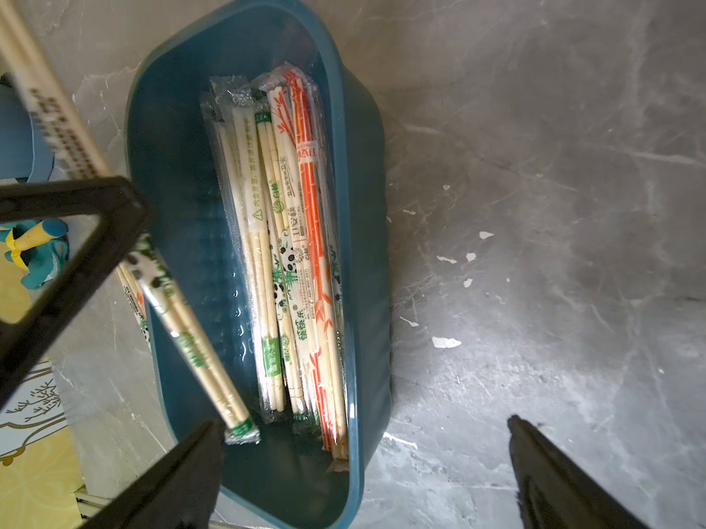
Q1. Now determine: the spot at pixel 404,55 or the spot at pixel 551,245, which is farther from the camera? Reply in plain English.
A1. From the camera's viewpoint, the farther of the spot at pixel 404,55 and the spot at pixel 551,245 is the spot at pixel 404,55.

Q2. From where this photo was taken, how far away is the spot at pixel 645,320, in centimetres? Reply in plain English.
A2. The picture puts the spot at pixel 645,320 at a depth of 12.7 cm.

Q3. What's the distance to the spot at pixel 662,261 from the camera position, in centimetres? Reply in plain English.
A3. The spot at pixel 662,261 appears at a camera distance of 12.2 cm.

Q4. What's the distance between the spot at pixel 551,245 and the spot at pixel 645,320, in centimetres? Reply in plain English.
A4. The distance from the spot at pixel 551,245 to the spot at pixel 645,320 is 4.6 cm.

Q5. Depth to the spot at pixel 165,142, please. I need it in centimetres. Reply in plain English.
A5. From where the picture was taken, the spot at pixel 165,142 is about 19.6 cm away.

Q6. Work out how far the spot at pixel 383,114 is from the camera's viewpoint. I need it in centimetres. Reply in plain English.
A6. As far as I can tell, the spot at pixel 383,114 is 17.1 cm from the camera.

